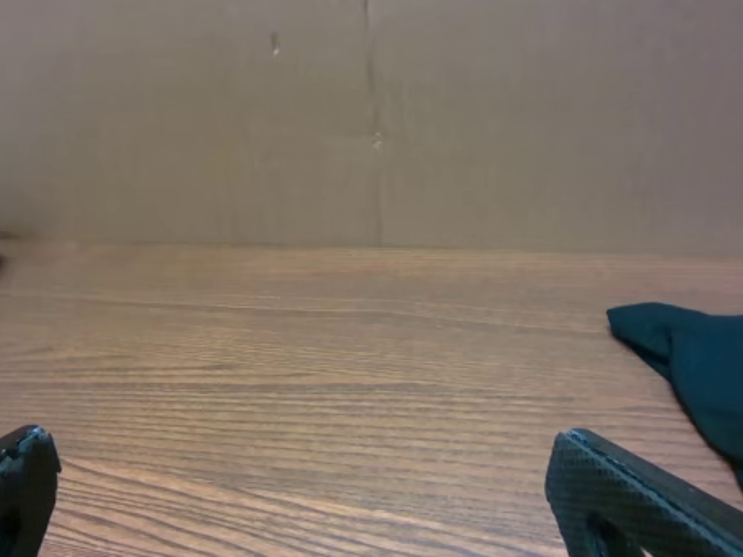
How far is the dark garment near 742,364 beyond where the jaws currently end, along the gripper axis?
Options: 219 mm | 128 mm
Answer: 219 mm
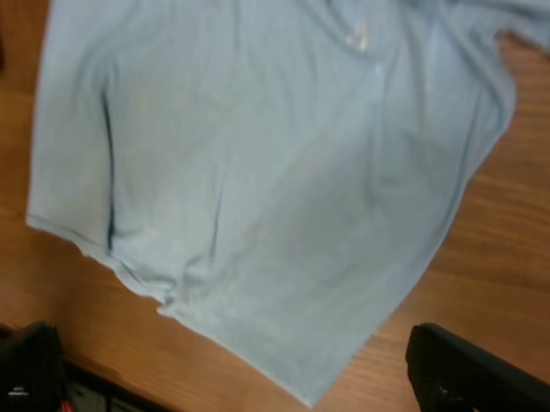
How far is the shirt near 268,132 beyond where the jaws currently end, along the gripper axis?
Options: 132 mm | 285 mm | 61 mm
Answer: 285 mm
